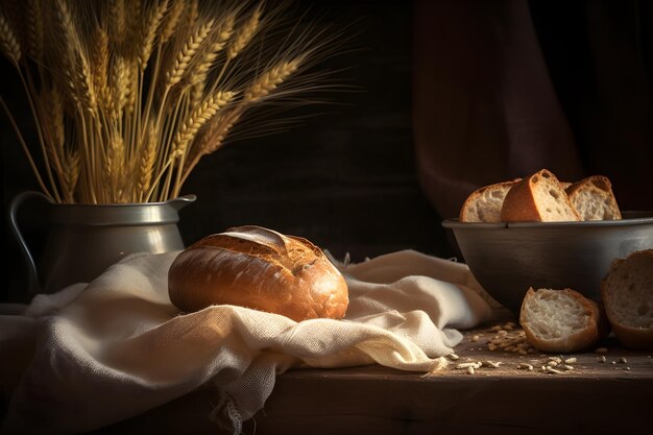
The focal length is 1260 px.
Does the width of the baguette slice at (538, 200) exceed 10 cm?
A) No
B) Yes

A

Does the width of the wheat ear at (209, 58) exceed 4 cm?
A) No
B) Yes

A

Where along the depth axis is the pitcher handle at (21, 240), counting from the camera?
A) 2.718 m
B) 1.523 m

B

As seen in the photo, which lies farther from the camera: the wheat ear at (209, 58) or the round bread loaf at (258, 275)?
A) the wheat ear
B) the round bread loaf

A

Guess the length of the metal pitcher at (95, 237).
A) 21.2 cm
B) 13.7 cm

A

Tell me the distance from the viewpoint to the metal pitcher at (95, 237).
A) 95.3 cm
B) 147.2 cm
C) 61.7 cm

B

